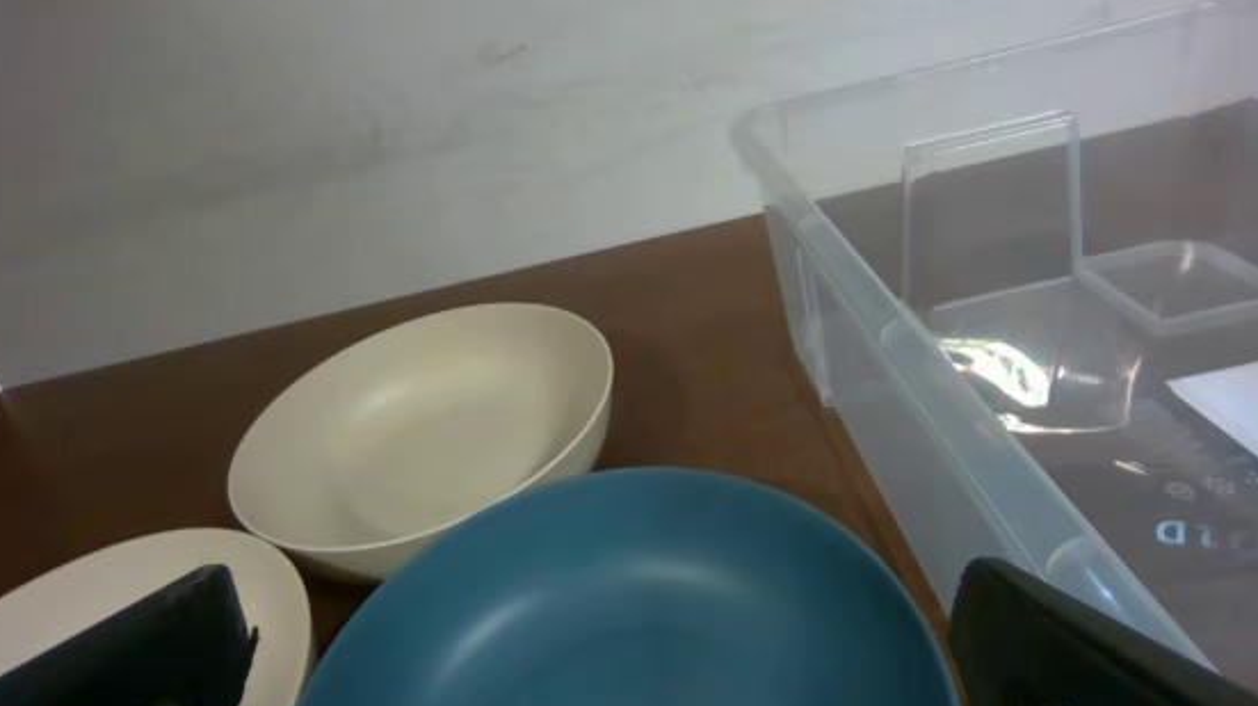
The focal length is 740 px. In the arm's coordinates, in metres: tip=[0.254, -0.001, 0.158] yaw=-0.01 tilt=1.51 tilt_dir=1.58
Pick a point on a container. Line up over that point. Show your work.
Container: at (1049, 202)
Going straight down, the gripper lands: below the image
Error right in the image ≈ 0.226 m
Error up in the image ≈ 0.332 m
Image right, in the arm's axes = (cos(yaw), sin(yaw)) = (cos(-0.01), sin(-0.01)) = (1.000, -0.010)
Image up, in the arm's axes = (-sin(yaw), cos(yaw)) = (0.010, 1.000)
Move = error right × image right + error up × image up = 0.226 × (1.000, -0.010) + 0.332 × (0.010, 1.000) = (0.229, 0.330) m
Target = tip + move = (0.254, -0.001) + (0.229, 0.330) = (0.483, 0.329) m
Length of the move = √(0.229² + 0.330²) = 0.402 m
Lined up to begin with (within 0.02 m)? 0.402 ≥ 0.02, so no
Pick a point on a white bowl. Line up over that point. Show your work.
White bowl: at (450, 414)
Going straight down, the gripper lands: below the image
Error right in the image ≈ -0.136 m
Error up in the image ≈ 0.302 m
Image right, in the arm's axes = (cos(yaw), sin(yaw)) = (cos(-0.01), sin(-0.01)) = (1.000, -0.010)
Image up, in the arm's axes = (-sin(yaw), cos(yaw)) = (0.010, 1.000)
Move = error right × image right + error up × image up = -0.136 × (1.000, -0.010) + 0.302 × (0.010, 1.000) = (-0.133, 0.303) m
Target = tip + move = (0.254, -0.001) + (-0.133, 0.303) = (0.121, 0.302) m
Length of the move = √((-0.133)² + 0.303²) = 0.331 m
Lined up to begin with (within 0.02 m)? 0.331 ≥ 0.02, so no
